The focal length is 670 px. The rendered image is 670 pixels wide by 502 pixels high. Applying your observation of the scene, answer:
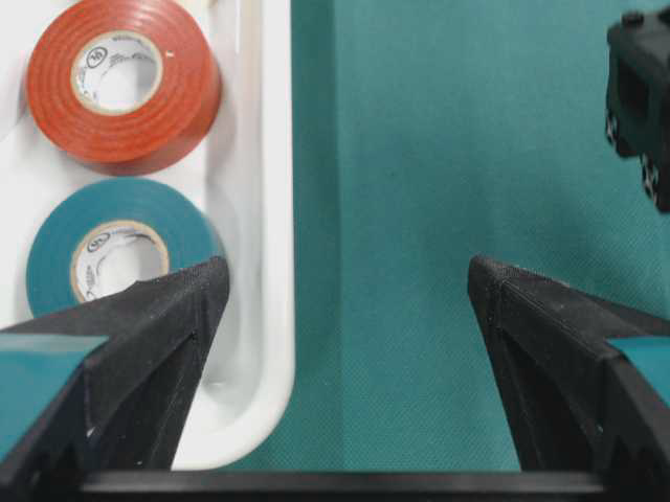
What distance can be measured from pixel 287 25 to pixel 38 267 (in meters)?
0.127

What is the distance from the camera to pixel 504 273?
146mm

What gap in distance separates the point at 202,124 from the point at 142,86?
0.036m

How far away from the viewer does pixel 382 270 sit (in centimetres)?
25.5

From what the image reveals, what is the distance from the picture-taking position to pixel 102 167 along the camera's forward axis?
260mm

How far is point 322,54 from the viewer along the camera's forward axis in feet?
0.911

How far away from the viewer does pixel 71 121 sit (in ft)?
0.840

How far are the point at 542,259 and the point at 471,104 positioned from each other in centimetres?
6.8

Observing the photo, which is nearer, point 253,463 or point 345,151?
point 253,463

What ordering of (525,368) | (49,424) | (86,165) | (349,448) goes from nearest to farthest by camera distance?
(49,424)
(525,368)
(349,448)
(86,165)

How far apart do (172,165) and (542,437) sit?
190 millimetres

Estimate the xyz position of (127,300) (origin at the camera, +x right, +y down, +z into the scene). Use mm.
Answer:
(-37, 10, 124)

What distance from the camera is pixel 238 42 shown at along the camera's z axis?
0.918 feet

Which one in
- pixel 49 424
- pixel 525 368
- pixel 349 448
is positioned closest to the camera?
pixel 49 424

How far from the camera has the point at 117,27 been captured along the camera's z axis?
264 mm

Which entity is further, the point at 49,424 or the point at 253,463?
the point at 253,463

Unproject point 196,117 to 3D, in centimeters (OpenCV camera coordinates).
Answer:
(-4.9, -5.0, 25.7)

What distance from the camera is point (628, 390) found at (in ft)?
0.295

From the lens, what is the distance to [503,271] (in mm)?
148

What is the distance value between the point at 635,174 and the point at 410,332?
0.106 m

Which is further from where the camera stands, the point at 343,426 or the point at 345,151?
the point at 345,151

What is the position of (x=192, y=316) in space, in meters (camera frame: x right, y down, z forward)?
(-0.027, 0.014, 0.137)

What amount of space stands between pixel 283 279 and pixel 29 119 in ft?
0.465
